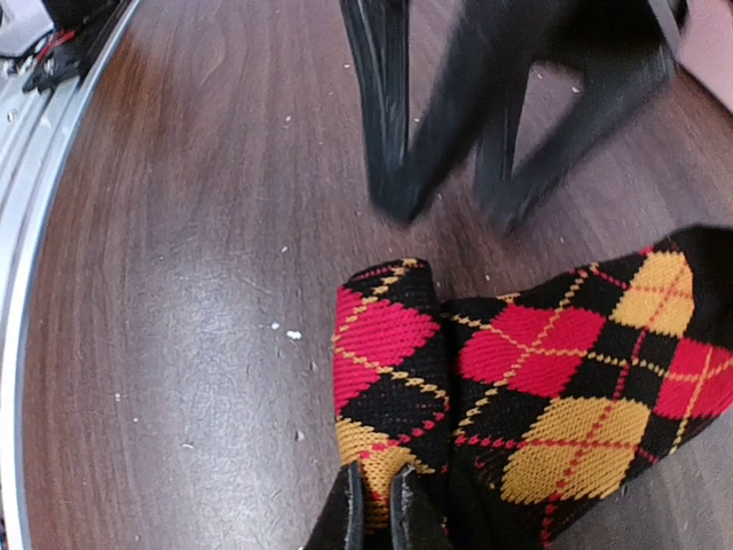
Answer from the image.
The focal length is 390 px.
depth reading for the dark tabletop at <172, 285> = 132 mm.
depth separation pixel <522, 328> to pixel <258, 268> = 21 mm.
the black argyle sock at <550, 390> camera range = 102 mm.
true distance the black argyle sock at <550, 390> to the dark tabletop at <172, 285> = 133 mm.
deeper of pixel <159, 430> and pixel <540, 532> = Pixel <159, 430>.
